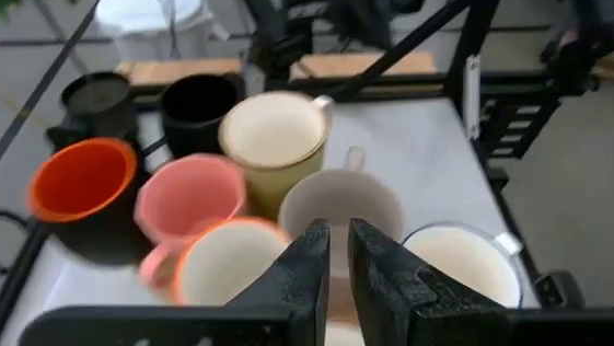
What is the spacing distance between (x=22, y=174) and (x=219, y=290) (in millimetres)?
2083

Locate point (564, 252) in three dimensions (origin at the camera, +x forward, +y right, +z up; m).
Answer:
(1.522, 1.123, -0.346)

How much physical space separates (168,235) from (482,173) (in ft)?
1.752

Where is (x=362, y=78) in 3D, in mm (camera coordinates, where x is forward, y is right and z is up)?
(687, 108, 183)

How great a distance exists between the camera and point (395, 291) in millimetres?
67

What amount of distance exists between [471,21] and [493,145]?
0.259 metres

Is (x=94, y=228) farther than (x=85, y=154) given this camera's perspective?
No

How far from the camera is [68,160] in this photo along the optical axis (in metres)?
0.313

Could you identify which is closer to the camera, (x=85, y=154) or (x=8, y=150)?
(x=85, y=154)

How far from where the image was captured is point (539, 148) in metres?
1.908

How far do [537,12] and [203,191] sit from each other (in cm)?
313.6

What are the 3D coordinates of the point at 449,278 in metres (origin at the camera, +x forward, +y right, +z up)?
(0.068, 0.027, -0.020)

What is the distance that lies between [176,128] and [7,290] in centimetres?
38.3

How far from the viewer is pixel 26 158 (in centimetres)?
188.9

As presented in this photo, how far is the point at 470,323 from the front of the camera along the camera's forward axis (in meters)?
0.043

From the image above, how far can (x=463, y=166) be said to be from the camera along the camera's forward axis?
629 mm

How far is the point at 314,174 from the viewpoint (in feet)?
1.020

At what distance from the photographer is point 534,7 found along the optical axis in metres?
2.654

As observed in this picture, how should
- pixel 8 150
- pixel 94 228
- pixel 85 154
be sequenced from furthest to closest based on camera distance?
pixel 8 150 → pixel 85 154 → pixel 94 228

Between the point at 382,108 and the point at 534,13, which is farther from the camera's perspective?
the point at 534,13

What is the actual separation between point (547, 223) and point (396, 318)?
1902 millimetres

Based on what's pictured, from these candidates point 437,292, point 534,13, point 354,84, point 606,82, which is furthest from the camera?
point 534,13

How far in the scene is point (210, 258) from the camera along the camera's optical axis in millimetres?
269
